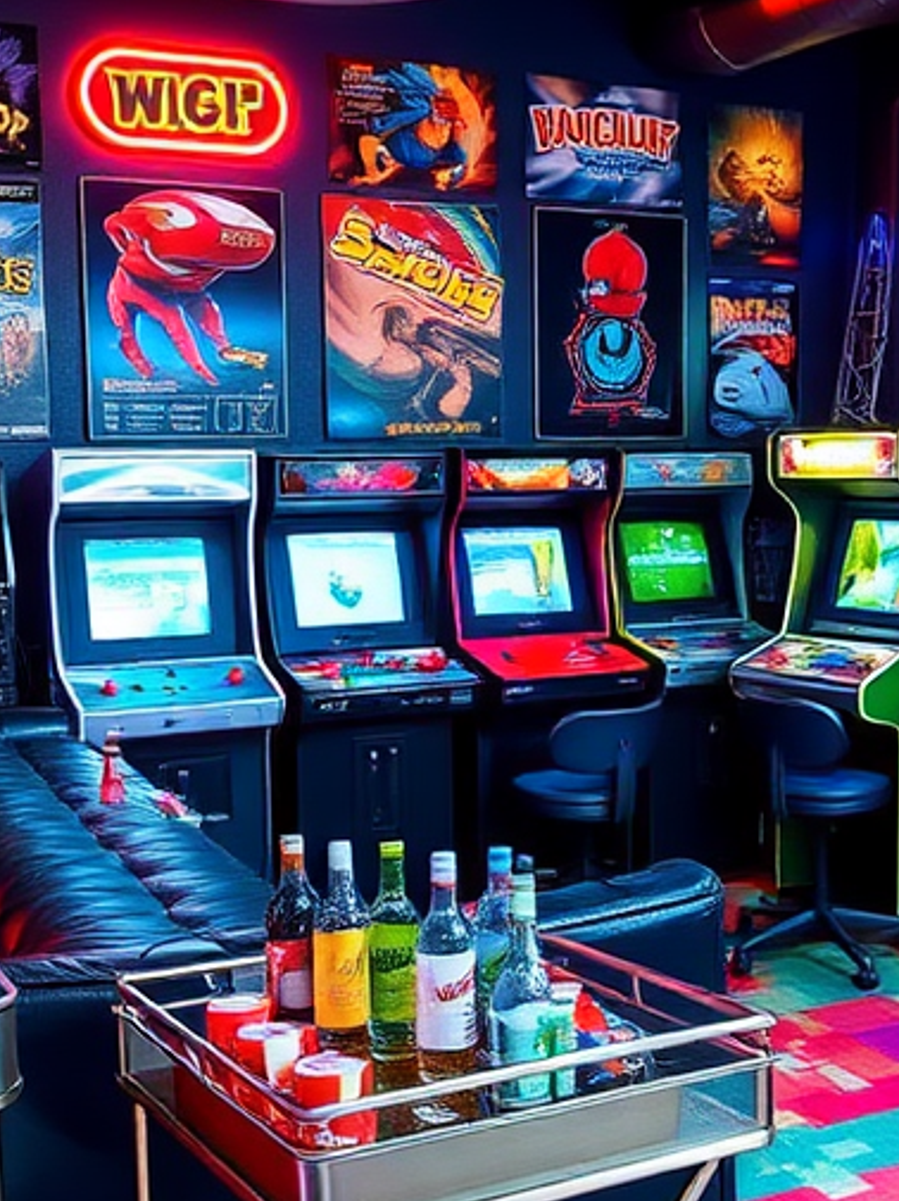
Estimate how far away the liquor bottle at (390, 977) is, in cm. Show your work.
Endpoints: (394, 839), (392, 1087)
Physical size ≈ 32.0 cm
Apparent size = √((394 − 392)² + (1087 − 839)²) = 248 px
Focal length ≈ 1780 px
Distance = focal length × physical size / apparent size = 1780 × 32.0 / 248 = 229.7 cm
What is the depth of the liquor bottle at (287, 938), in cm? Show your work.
Endpoints: (295, 832), (290, 1020)
Physical size ≈ 24.7 cm
Apparent size = √((295 − 290)² + (1020 − 832)²) = 188 px
Distance = focal length × physical size / apparent size = 1780 × 24.7 / 188 = 233.9 cm
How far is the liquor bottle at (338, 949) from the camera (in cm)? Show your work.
Endpoints: (341, 839), (341, 1050)
Physical size ≈ 26.4 cm
Apparent size = 1050 − 839 = 211 px
Distance = focal length × physical size / apparent size = 1780 × 26.4 / 211 = 222.7 cm
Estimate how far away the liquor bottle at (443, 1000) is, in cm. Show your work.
Endpoints: (448, 850), (446, 1117)
Physical size ≈ 32.2 cm
Apparent size = √((448 − 446)² + (1117 − 850)²) = 267 px
Distance = focal length × physical size / apparent size = 1780 × 32.2 / 267 = 214.7 cm
